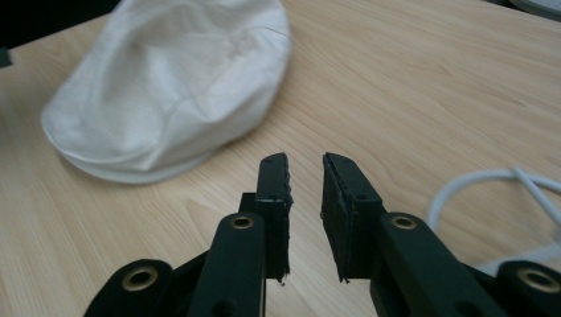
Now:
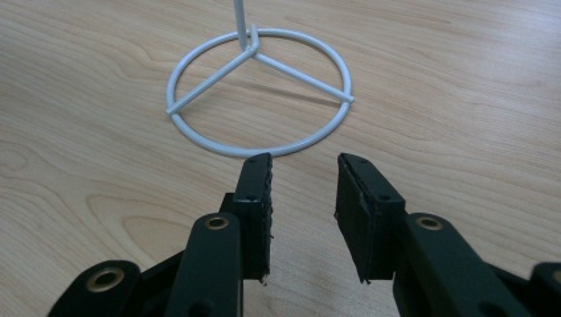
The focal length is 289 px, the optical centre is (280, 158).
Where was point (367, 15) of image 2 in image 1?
out of view
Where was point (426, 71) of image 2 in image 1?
out of view
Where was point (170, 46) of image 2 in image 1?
[414, 172]
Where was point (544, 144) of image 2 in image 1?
out of view
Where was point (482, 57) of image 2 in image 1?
out of view
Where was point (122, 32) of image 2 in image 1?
[357, 136]
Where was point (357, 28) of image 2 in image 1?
out of view
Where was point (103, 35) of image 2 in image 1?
[338, 135]
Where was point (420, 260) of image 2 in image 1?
on the gripper
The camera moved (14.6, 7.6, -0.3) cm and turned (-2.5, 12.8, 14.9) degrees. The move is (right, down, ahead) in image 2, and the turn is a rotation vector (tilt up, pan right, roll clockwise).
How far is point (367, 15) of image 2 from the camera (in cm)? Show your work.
Same point in image 1: out of view, so can't triangulate
Estimated depth ≈ 27.2 cm
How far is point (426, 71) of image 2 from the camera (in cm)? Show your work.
Same point in image 1: out of view, so can't triangulate
Estimated depth ≈ 22.3 cm
